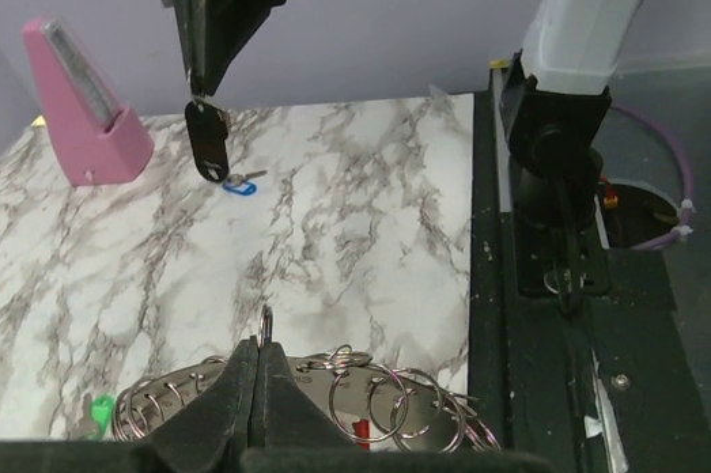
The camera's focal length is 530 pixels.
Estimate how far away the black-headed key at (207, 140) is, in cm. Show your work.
Actual size ≈ 1.9 cm
Opposite edges: (190, 141), (225, 140)
Size in pixels = √((225 - 190)² + (141 - 140)²) = 35 px
Depth = focal length · actual size / size in pixels = 530 · 1.9 / 35 = 28.8 cm
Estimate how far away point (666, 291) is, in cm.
42.1
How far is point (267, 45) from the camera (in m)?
0.750
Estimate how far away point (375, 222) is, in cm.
55.2
